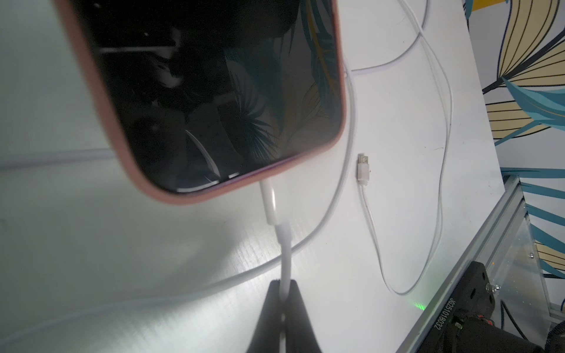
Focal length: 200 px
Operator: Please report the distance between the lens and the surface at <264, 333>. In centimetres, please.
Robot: ~6.3 cm.
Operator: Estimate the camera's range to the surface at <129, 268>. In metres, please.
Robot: ~0.105 m.
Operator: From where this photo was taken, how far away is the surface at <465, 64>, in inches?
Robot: ~11.5 in.
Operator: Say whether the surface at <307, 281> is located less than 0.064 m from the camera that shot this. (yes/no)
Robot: No.
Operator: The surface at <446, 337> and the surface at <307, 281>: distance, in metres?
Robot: ~0.195 m.
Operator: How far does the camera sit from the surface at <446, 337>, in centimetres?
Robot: ~21.6 cm.
